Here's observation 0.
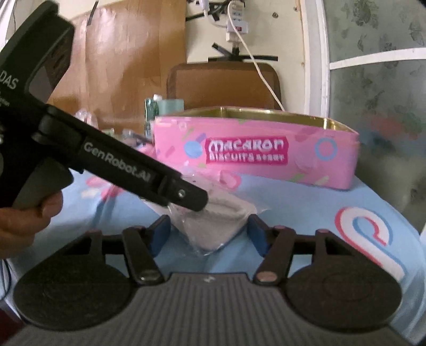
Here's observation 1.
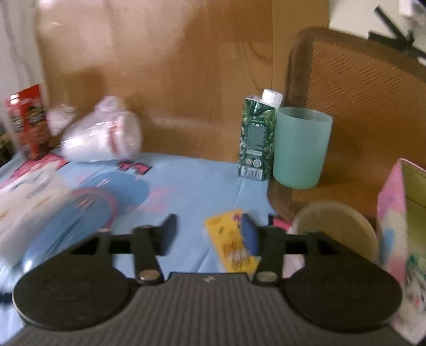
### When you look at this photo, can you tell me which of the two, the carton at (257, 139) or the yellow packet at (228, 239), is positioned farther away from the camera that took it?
carton

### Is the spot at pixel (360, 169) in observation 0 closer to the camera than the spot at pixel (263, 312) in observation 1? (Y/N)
N

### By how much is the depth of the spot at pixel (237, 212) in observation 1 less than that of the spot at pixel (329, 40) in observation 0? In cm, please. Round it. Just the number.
23

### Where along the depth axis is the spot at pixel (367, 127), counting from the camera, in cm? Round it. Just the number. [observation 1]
23

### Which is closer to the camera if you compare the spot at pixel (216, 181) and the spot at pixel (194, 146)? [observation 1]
spot at pixel (216, 181)

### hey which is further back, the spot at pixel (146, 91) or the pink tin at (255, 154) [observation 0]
spot at pixel (146, 91)

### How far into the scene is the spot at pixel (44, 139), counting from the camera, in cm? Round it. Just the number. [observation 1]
38

